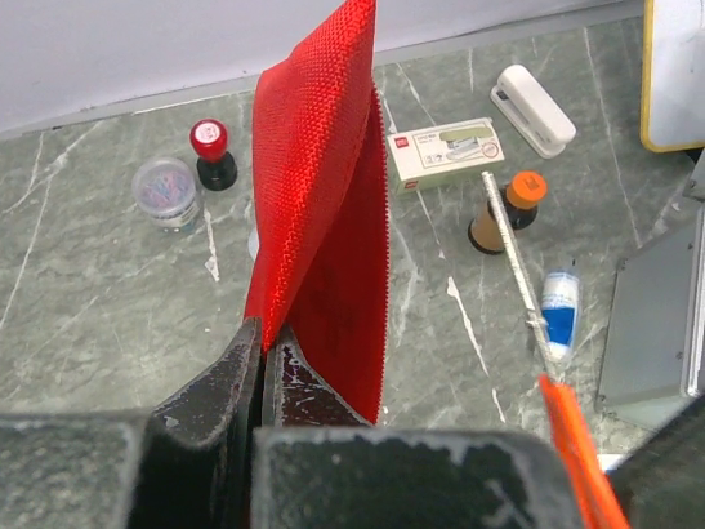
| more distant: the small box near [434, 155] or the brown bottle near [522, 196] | The small box |
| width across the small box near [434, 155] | 6 cm |
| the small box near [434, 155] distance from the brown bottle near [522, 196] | 11 cm |
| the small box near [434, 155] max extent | 11 cm |
